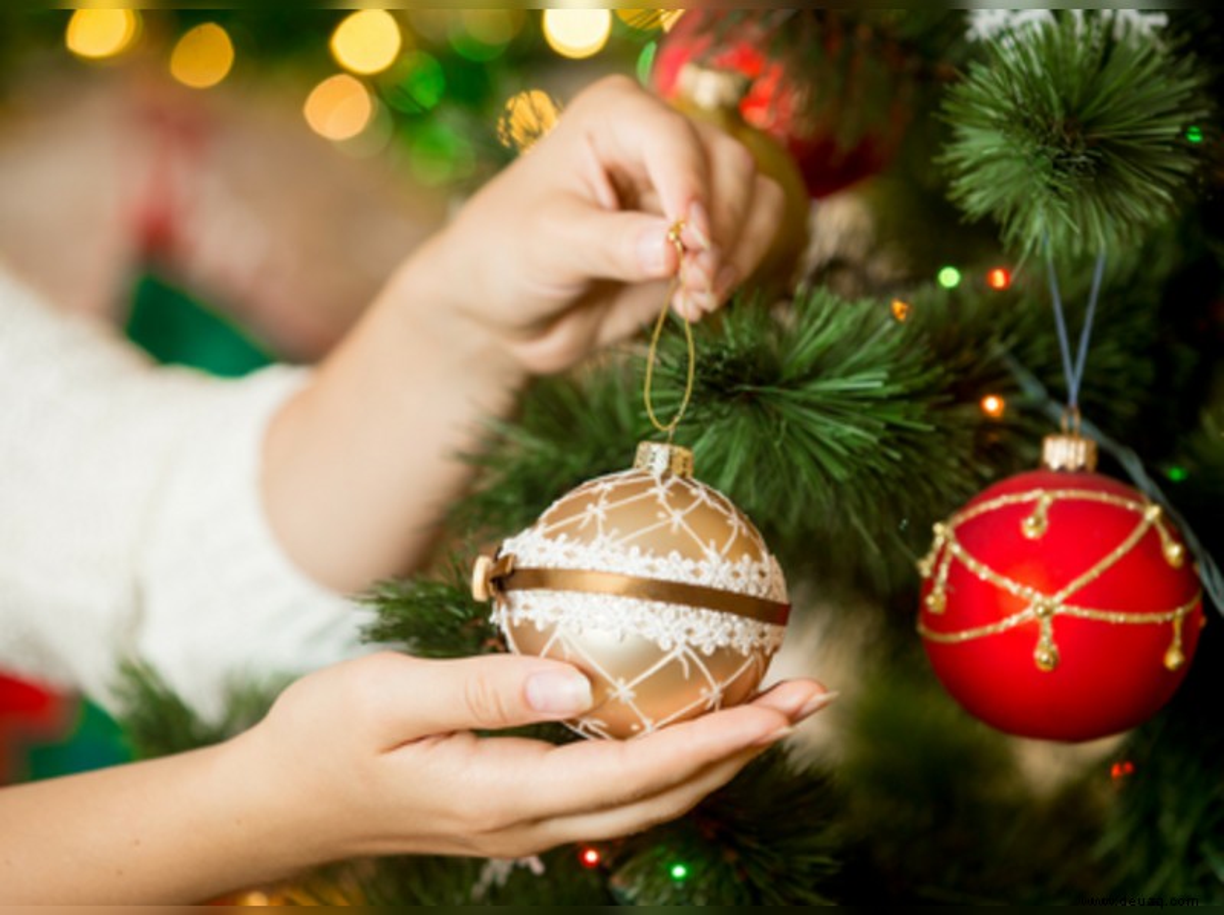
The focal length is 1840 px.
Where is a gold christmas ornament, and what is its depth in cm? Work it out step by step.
Location: (644, 594)
Endpoints: (482, 557), (779, 640)
Size in the image = √((779 − 482)² + (640 − 557)²) = 308 px
True size ≈ 8.3 cm
Depth = focal length × true size / size in the image = 1840 × 8.3 / 308 = 49.6 cm
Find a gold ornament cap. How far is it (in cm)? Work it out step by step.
Location: (712, 87)
Endpoints: (678, 80), (744, 94)
Size in the image = √((744 − 678)² + (94 − 80)²) = 67 px
True size ≈ 2.3 cm
Depth = focal length × true size / size in the image = 1840 × 2.3 / 67 = 63.2 cm
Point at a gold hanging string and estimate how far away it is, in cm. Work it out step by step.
Location: (655, 345)
Endpoints: (667, 442), (680, 221)
Size in the image = √((680 − 667)² + (442 − 221)²) = 221 px
True size ≈ 6.5 cm
Depth = focal length × true size / size in the image = 1840 × 6.5 / 221 = 54.1 cm
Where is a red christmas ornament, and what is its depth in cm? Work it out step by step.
Location: (1059, 603)
Endpoints: (1047, 441), (1087, 738)
Size in the image = √((1087 − 1047)² + (738 − 441)²) = 300 px
True size ≈ 8.9 cm
Depth = focal length × true size / size in the image = 1840 × 8.9 / 300 = 54.6 cm
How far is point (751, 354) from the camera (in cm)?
54.8
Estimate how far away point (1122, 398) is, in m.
0.650
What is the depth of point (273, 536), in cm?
80.0
